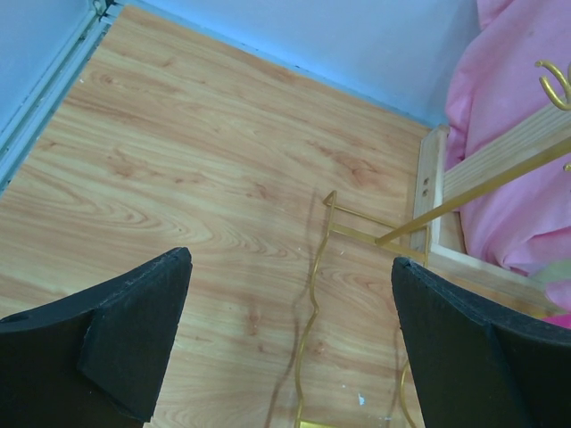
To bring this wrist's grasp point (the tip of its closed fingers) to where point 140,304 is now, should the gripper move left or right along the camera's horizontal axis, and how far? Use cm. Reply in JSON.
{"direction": "left", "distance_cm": 4.4}

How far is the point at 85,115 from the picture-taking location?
0.459m

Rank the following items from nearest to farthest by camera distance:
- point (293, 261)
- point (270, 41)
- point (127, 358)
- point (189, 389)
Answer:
point (127, 358) → point (189, 389) → point (293, 261) → point (270, 41)

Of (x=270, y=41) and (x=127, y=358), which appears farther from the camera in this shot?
(x=270, y=41)

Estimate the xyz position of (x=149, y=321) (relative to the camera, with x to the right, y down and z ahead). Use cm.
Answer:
(-4.5, 3.3, 11.0)

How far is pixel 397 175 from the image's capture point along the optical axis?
1.912 feet

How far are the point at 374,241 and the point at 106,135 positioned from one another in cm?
40.0

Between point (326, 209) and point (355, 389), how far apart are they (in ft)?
0.800

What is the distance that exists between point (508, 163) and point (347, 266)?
0.242 meters

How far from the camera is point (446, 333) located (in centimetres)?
9.6

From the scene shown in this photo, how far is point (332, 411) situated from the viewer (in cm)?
41.9

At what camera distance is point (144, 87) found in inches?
19.71

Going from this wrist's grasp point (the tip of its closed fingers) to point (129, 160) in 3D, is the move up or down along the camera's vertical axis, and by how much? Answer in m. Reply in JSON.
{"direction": "up", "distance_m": 0.092}

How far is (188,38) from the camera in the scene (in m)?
0.556

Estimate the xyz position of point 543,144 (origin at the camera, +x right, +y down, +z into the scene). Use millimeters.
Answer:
(284, -81, 387)

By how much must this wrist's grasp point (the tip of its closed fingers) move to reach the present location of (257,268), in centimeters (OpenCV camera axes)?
(-4.3, 4.9, 30.5)

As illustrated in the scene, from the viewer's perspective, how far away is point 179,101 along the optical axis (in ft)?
1.671

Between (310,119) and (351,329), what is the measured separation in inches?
13.00

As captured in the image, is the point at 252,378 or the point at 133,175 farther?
the point at 133,175

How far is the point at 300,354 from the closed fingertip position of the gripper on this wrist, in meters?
0.314

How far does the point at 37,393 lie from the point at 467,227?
1.877 feet

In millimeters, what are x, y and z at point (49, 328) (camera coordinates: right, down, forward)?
(-46, 21, 65)

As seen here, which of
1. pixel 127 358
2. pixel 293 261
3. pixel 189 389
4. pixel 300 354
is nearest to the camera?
pixel 127 358

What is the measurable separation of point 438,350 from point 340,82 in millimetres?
590

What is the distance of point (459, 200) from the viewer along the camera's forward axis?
338 millimetres

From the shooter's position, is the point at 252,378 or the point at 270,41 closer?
the point at 252,378

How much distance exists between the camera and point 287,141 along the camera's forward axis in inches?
21.31
